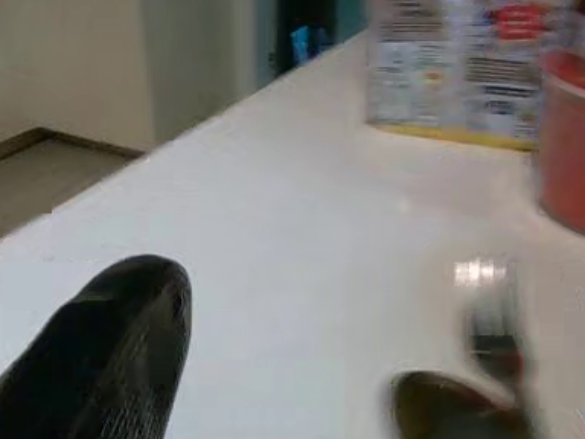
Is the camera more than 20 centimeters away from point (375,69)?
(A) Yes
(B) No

A

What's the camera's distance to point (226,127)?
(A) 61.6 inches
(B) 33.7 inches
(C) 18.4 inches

C

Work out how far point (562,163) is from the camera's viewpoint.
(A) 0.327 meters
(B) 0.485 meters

A

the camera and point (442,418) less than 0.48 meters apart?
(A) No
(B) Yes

B

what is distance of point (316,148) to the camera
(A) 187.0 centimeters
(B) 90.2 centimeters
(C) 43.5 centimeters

C

